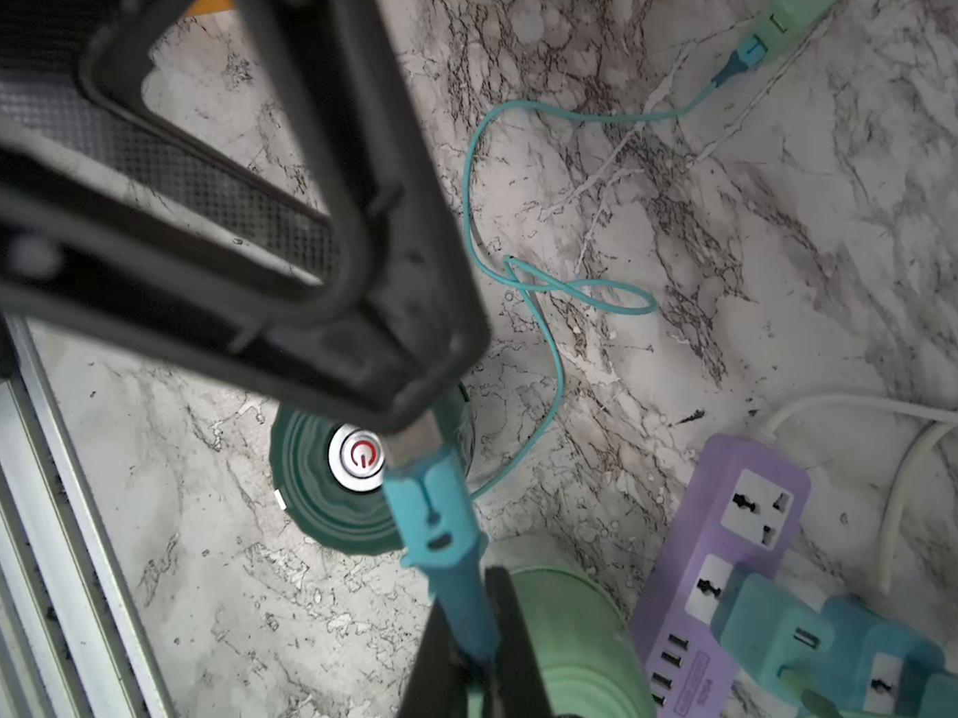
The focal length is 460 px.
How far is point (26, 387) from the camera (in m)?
0.292
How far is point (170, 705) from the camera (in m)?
0.276
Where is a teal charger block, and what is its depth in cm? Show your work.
Position in the image: (773, 634)
Endpoints: (744, 670), (794, 596)
Size in pixels = sqrt((794 - 744)**2 + (670 - 596)**2) = 89 px
True size ~ 4.2 cm
Depth = focal length * true size / size in pixels = 460 * 4.2 / 89 = 21.7 cm
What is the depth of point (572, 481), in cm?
29.2
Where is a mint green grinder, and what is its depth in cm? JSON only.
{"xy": [590, 668], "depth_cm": 17.7}
